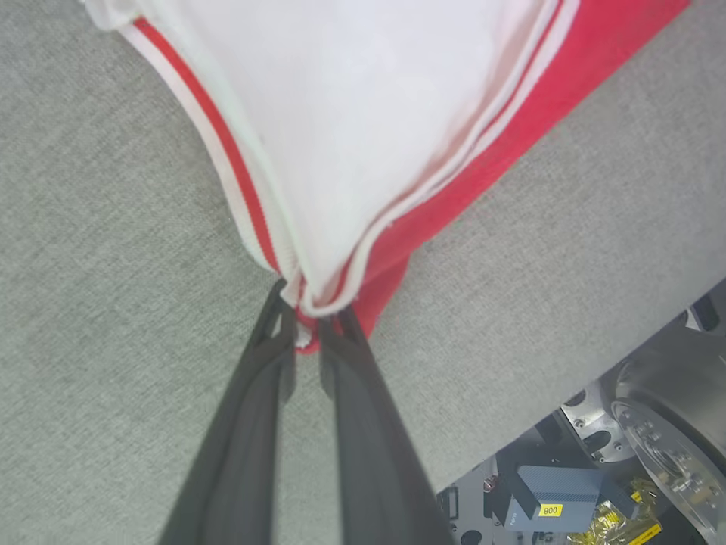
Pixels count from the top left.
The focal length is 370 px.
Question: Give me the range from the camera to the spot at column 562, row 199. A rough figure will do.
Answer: about 0.15 m

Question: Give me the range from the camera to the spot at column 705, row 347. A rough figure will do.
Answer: about 0.35 m

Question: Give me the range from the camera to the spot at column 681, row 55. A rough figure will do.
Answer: about 0.14 m

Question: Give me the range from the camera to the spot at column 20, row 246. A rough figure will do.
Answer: about 0.12 m

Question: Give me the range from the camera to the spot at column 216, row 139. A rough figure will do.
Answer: about 0.12 m

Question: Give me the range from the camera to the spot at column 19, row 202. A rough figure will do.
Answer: about 0.11 m

